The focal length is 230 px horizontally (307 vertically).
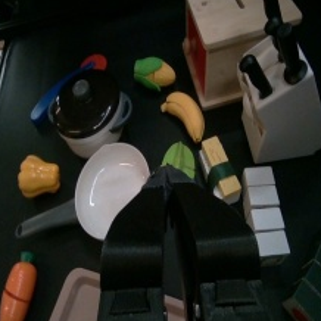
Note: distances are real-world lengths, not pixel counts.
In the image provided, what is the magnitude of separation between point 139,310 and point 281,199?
1.067ft

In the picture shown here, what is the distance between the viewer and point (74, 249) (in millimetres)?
334

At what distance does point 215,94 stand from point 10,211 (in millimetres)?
371

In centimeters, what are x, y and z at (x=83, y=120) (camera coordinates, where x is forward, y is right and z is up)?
(35.4, -12.0, 4.7)

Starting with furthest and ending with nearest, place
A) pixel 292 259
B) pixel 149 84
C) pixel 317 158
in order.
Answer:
pixel 149 84, pixel 317 158, pixel 292 259

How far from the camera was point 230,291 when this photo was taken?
0.072 meters

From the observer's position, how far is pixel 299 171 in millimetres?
354

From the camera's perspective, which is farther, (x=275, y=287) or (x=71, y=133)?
(x=71, y=133)

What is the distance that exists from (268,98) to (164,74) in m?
0.209

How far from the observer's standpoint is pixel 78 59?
521mm

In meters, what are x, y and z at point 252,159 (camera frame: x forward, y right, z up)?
(0.371, 0.147, 0.001)

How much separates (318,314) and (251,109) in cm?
18.9

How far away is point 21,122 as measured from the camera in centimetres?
45.2

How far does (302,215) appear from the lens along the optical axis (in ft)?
1.067

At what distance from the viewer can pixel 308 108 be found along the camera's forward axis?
0.285 meters

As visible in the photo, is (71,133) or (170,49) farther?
(170,49)

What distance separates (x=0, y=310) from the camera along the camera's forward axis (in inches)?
11.19
